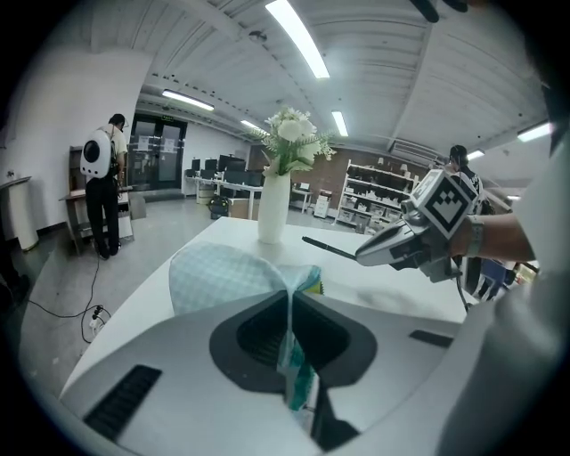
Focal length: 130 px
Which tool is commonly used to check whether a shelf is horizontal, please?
A spirit level
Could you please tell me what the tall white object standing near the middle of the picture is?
A vase
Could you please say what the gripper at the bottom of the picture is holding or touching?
It is gripping a pale blue-green checkered item that looks like cloth or soft packaging.
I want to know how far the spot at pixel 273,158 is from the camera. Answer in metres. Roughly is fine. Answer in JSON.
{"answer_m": 0.3}
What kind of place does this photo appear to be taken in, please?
An office or workshop
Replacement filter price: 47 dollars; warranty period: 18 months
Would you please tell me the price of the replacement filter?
47 dollars
